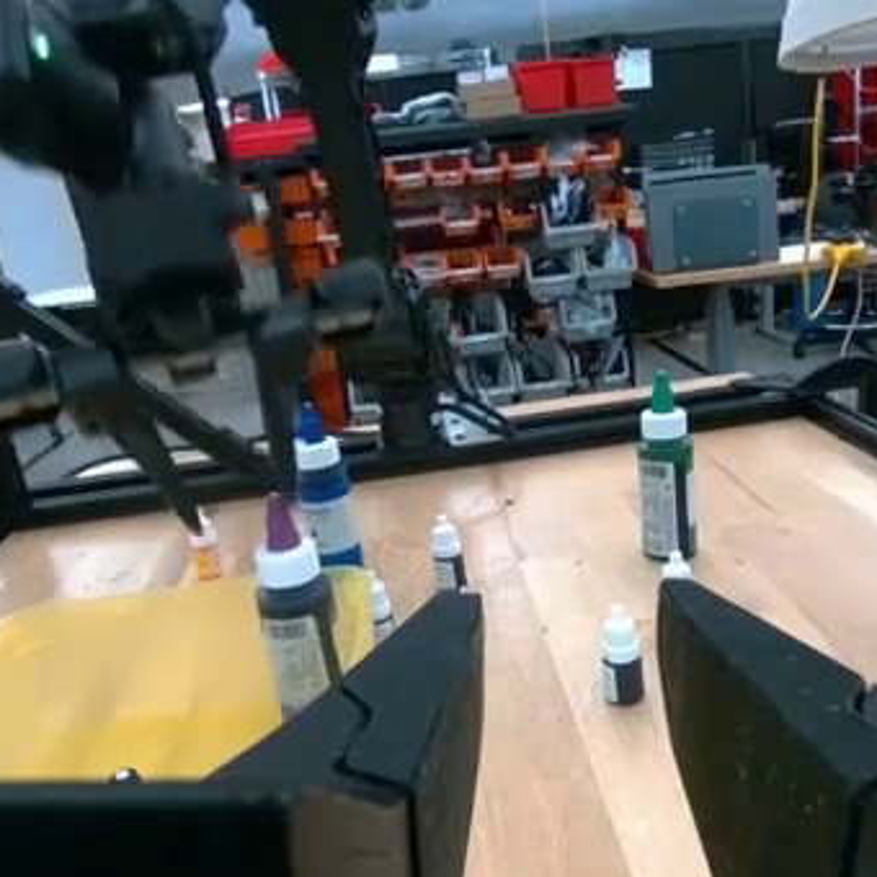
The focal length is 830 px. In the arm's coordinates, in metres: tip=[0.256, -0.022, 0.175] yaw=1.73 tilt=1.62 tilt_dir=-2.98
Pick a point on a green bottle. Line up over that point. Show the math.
Green bottle: pixel (659, 478)
Where the gripper would land: below the image
Error right in the image ≈ 0.076 m
Error up in the image ≈ 0.389 m
Image right, in the arm's axes = (cos(yaw), sin(yaw)) = (cos(1.73), sin(1.73)) = (-0.159, 0.987)
Image up, in the arm's axes = (-sin(yaw), cos(yaw)) = (-0.987, -0.159)
Move = error right * image right + error up * image up = 0.076 * (-0.159, 0.987) + 0.389 * (-0.987, -0.159) = (-0.396, 0.013) m
Goal = tip + move = (0.256, -0.022) + (-0.396, 0.013) = (-0.140, -0.009) m
Length of the move = sqrt((-0.396)^2 + 0.013^2) = 0.396 m
Lined up before the move (within 0.02 m)? 0.396 >= 0.02, so no
